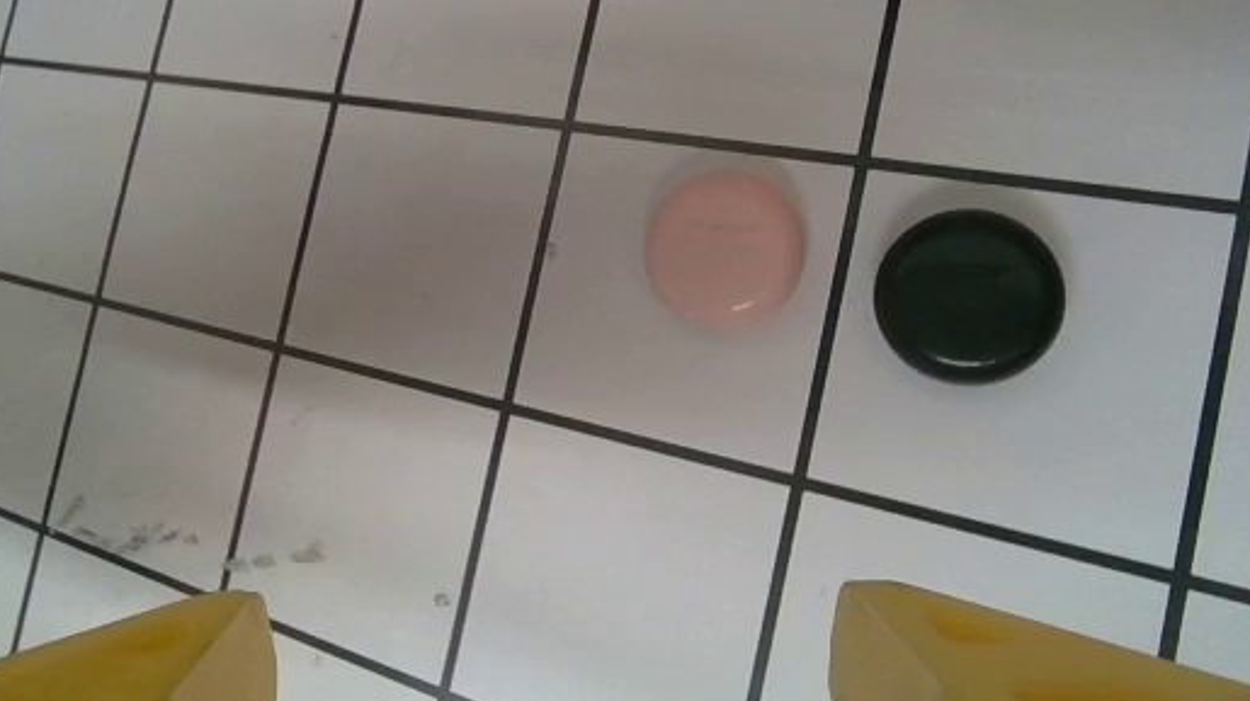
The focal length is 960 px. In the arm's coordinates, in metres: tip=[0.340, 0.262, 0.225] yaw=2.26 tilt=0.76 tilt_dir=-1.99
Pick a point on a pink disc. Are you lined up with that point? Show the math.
Pink disc: at (726, 236)
Where the gripper would land, going straight down: (823, 522)
Error right in the image: about -0.020 m
Error up in the image: about 0.085 m
Image right, in the arm's axes = (cos(yaw), sin(yaw)) = (cos(2.26), sin(2.26)) = (-0.636, 0.772)
Image up, in the arm's axes = (-sin(yaw), cos(yaw)) = (-0.772, -0.636)
Move = error right * image right + error up * image up = -0.020 * (-0.636, 0.772) + 0.085 * (-0.772, -0.636) = (-0.053, -0.070) m
Target = tip + move = (0.340, 0.262) + (-0.053, -0.070) = (0.287, 0.192) m
Length of the move = sqrt((-0.053)^2 + (-0.070)^2) = 0.088 m
Lined up (within 0.02 m)? 0.088 >= 0.02, so no
